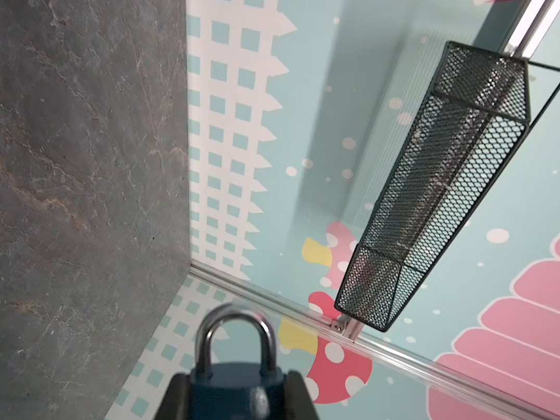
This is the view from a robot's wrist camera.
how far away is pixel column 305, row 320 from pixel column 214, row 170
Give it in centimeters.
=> roughly 44.0 centimeters
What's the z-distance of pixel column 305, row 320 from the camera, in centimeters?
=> roughly 92.0 centimeters
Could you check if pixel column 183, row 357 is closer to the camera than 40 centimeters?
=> no
